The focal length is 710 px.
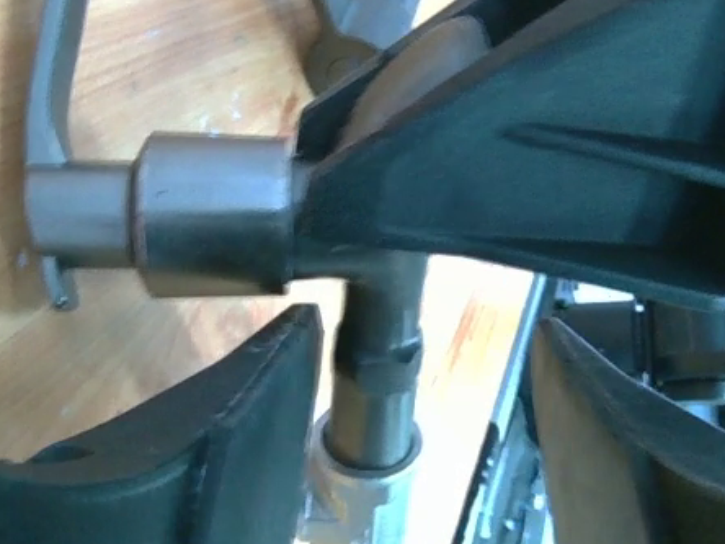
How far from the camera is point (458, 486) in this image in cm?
32.9

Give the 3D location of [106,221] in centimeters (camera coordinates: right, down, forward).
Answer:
(-4.1, -0.8, 11.7)

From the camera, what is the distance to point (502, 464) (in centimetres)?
39.7

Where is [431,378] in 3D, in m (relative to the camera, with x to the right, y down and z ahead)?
(0.031, 0.045, 0.304)

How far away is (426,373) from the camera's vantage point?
0.982ft

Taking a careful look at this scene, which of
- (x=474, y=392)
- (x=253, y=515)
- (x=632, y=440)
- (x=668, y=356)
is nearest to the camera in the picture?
(x=632, y=440)

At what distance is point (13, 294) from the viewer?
12.6 centimetres

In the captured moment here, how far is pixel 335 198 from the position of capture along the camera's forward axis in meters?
0.113

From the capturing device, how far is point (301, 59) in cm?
21.9

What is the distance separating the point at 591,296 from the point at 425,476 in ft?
1.044

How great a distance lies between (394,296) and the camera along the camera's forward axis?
133 millimetres

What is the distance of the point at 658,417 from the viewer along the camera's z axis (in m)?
0.088

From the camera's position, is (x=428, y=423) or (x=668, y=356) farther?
(x=668, y=356)

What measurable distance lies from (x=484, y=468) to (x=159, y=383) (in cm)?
25.4

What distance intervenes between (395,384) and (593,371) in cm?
4.9

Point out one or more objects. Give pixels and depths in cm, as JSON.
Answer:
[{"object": "silver fitting", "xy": [351, 526], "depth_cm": 16.3}]

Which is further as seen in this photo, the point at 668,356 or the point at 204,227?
the point at 668,356

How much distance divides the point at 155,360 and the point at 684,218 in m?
0.110
